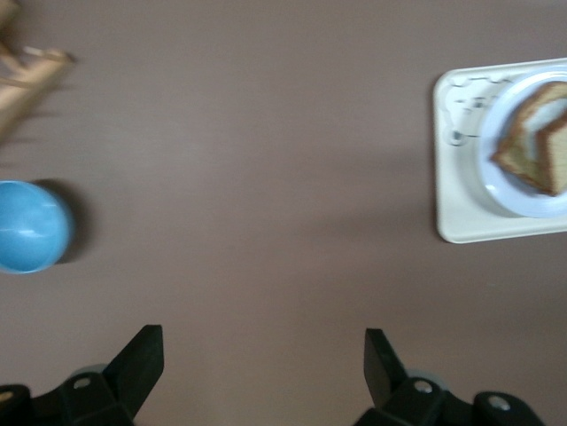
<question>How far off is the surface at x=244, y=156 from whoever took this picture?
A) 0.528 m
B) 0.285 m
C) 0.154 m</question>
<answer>A) 0.528 m</answer>
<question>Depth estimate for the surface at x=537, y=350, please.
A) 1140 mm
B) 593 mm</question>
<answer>B) 593 mm</answer>
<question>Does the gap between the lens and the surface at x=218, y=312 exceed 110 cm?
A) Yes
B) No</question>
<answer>B) No</answer>
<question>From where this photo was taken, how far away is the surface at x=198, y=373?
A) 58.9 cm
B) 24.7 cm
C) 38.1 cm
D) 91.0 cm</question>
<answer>A) 58.9 cm</answer>
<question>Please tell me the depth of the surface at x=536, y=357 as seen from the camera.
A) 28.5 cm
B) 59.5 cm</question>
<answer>B) 59.5 cm</answer>
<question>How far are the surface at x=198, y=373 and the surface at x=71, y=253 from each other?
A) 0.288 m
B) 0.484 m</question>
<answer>A) 0.288 m</answer>
